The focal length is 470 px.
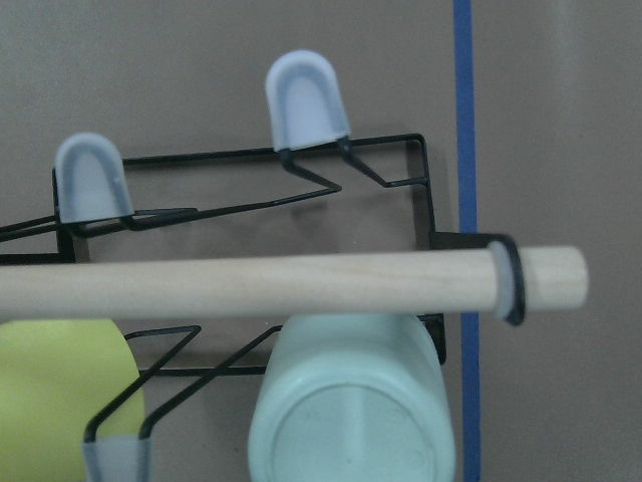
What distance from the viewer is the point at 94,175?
13.1 centimetres

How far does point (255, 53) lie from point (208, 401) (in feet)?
0.718

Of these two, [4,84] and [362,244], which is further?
[4,84]

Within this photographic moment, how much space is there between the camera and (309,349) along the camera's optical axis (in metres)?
0.138

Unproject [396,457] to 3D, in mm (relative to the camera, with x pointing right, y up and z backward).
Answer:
(20, -57, -124)

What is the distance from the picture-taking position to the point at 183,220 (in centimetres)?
29.2

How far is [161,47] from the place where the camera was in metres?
0.294

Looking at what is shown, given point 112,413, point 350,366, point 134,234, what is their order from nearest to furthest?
point 350,366, point 112,413, point 134,234

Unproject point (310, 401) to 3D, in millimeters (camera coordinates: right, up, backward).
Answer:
(-3, -43, -127)

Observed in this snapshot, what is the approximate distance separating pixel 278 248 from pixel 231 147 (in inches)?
2.74

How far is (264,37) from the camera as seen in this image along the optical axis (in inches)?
11.22

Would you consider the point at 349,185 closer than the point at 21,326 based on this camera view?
No

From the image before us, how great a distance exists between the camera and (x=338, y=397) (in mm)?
126

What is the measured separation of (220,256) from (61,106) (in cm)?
14.4

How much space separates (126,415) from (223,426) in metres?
0.126

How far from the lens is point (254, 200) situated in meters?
0.287

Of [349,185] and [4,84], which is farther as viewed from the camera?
[4,84]

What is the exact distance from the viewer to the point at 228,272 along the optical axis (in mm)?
107

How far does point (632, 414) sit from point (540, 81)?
0.647ft

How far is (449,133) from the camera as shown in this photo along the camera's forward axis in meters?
0.273

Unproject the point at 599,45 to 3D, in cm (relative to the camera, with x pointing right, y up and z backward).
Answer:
(15.7, 11.1, -26.2)

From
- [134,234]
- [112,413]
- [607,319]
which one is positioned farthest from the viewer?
[134,234]

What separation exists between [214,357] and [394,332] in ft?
0.579
